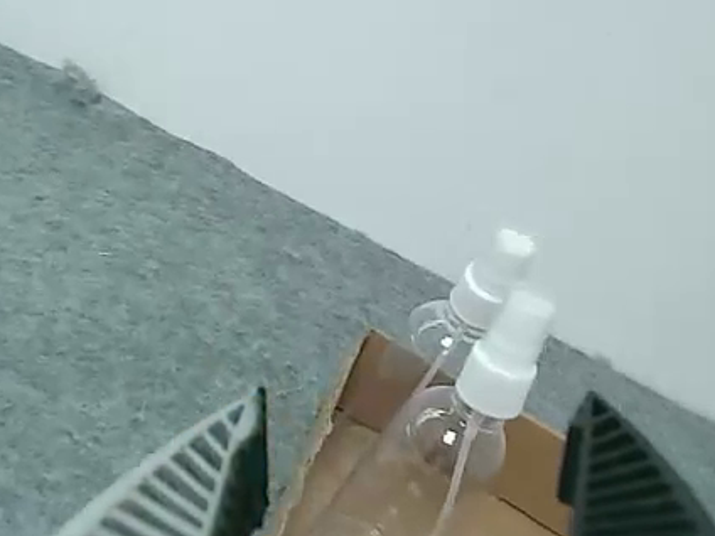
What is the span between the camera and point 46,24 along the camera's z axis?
54.4 centimetres

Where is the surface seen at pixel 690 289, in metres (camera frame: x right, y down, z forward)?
(0.242, 0.016, 0.557)

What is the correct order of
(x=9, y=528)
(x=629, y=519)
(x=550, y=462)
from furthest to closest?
(x=550, y=462)
(x=9, y=528)
(x=629, y=519)

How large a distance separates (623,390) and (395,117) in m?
0.263

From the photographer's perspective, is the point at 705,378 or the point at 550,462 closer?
the point at 550,462

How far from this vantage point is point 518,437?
399 mm

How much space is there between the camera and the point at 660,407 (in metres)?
0.567

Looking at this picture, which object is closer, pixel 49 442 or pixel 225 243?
pixel 49 442

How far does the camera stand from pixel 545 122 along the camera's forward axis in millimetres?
518

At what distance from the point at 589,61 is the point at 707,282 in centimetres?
18.7

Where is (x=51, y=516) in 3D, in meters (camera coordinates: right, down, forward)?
(-0.116, 0.094, 0.287)

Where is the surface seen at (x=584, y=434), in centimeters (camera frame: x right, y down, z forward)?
(3.3, 2.4, 10.9)

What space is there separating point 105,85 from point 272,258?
0.191 meters

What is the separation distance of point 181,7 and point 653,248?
14.55 inches

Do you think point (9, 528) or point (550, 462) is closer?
point (9, 528)

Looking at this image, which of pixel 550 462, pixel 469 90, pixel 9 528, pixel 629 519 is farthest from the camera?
pixel 469 90

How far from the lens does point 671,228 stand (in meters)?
0.538

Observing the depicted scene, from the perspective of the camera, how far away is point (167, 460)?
0.104 meters

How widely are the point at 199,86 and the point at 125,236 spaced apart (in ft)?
0.523

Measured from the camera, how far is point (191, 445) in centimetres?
10.8

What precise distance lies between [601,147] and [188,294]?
291 mm

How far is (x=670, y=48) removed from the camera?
47.3 centimetres

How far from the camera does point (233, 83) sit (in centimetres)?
54.8
